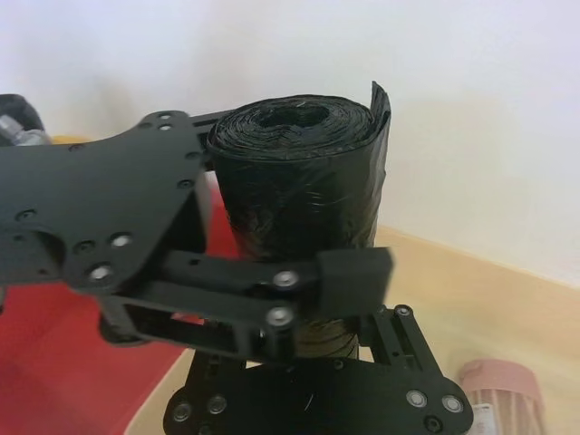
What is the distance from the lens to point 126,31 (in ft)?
1.014

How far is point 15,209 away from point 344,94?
8.11 inches

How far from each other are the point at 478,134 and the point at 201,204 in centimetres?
18.5

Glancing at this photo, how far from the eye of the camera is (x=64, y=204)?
0.318 ft

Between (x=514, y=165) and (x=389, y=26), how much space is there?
0.370ft

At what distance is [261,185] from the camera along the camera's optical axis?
0.343 feet

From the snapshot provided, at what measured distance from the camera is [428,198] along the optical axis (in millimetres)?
265

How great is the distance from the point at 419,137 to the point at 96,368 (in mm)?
310

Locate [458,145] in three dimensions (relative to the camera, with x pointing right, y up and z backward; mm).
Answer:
(107, 46, -228)

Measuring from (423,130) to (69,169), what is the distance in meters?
0.204

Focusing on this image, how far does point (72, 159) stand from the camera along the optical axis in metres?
0.115

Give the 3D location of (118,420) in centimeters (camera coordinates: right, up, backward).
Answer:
(-12.9, -15.2, -26.3)

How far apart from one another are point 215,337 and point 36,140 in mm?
115

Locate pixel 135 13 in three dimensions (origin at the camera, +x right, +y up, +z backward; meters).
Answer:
(-0.130, 0.170, -0.293)

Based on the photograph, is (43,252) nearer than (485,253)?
Yes

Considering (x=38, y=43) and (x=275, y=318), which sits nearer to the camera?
(x=275, y=318)

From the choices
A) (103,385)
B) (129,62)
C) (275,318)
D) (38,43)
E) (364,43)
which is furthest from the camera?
(38,43)

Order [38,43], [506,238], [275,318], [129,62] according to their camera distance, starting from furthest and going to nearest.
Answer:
1. [38,43]
2. [129,62]
3. [506,238]
4. [275,318]

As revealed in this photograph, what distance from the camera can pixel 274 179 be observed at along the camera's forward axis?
102 millimetres

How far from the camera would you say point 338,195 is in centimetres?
10.5

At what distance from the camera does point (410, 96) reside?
0.737 feet

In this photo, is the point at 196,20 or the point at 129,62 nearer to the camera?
the point at 196,20

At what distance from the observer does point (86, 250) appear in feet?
0.279
